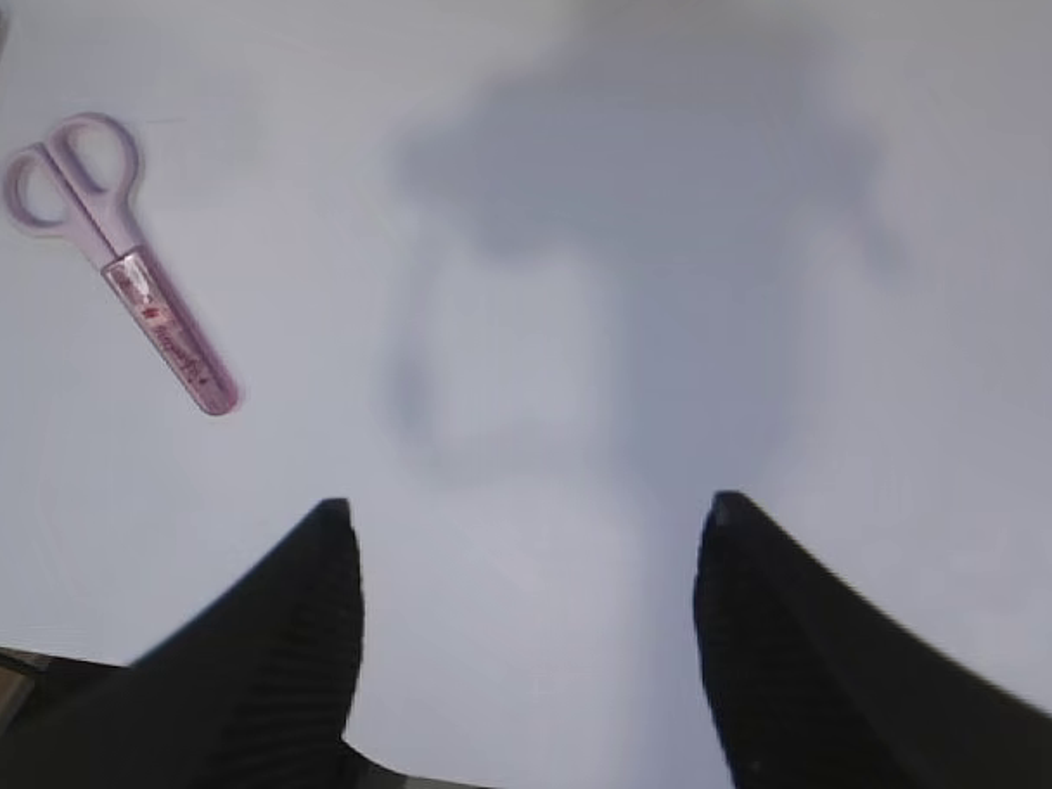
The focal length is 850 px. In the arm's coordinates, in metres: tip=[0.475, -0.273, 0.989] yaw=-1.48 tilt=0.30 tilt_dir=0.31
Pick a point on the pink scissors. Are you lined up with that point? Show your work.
Pink scissors: pixel (97, 222)
Going straight down, the gripper lands at: (550, 338)
Error right in the image ≈ -0.169 m
Error up in the image ≈ 0.043 m
Image right, in the arm's axes = (cos(yaw), sin(yaw)) = (cos(-1.48), sin(-1.48)) = (0.091, -0.996)
Image up, in the arm's axes = (-sin(yaw), cos(yaw)) = (0.996, 0.091)
Move = error right * image right + error up * image up = -0.169 * (0.091, -0.996) + 0.043 * (0.996, 0.091) = (0.027, 0.172) m
Goal = tip + move = (0.475, -0.273) + (0.027, 0.172) = (0.502, -0.101) m
Distance to move = sqrt(0.027^2 + 0.172^2) = 0.174 m
Lined up (within 0.02 m)? 0.174 >= 0.02, so no
